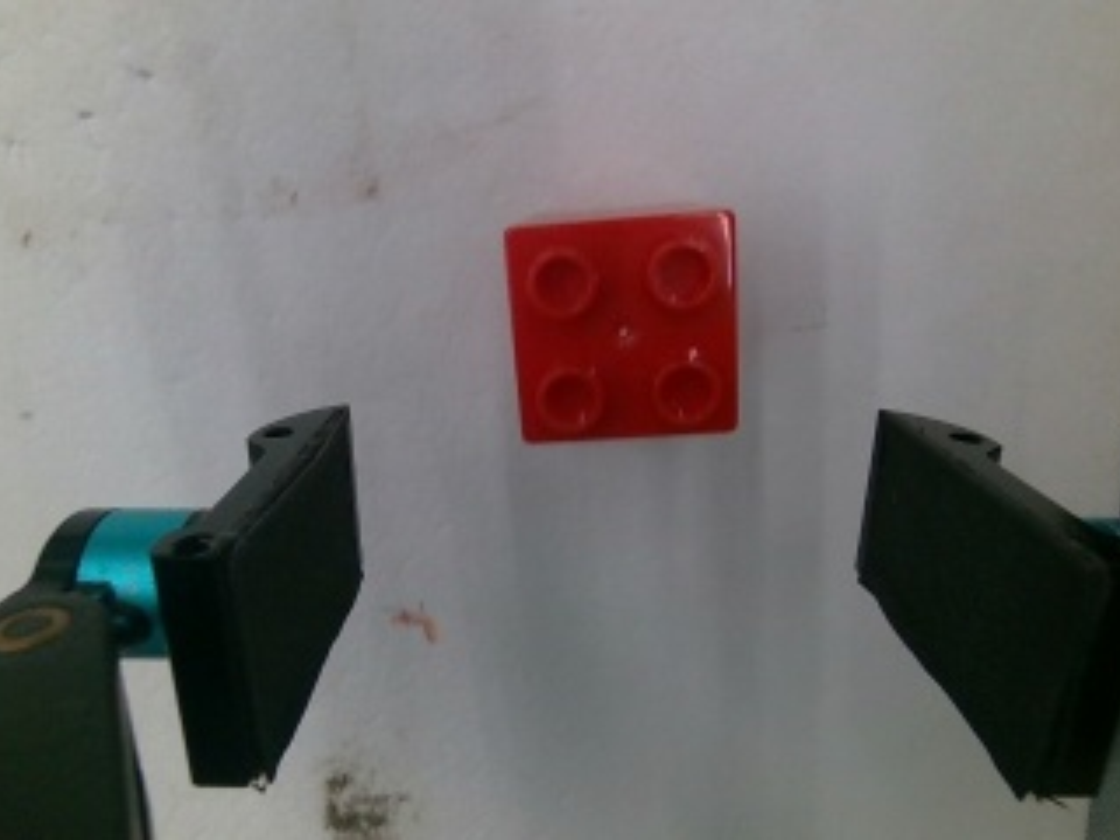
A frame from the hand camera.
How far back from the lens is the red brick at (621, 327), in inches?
4.3 inches
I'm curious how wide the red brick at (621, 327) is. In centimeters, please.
3.1 centimeters
